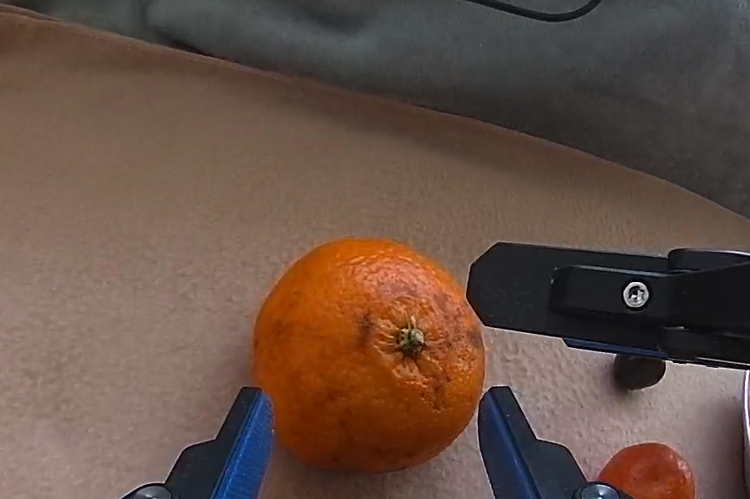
What width must the gripper clear to close on the large orange located at (369,339)? Measure in m. Answer in a sentence.
Answer: The width across the large orange located at (369,339) works out to 0.067 meters.
distance from the large orange located at (369,339) to the peach cloth located at (2,304)? Measure in m. Answer in a sentence.
Answer: The direct distance between the large orange located at (369,339) and the peach cloth located at (2,304) works out to 0.126 meters.
Camera-to-large orange located at (369,339) range? Measure in m. Answer in a sentence.
Answer: The distance between the lens and the large orange located at (369,339) is 0.132 meters.
Estimate depth: the peach cloth. Measure in m. Answer in a sentence.
Answer: Relative to the camera, the peach cloth sits at a depth of 0.142 meters.
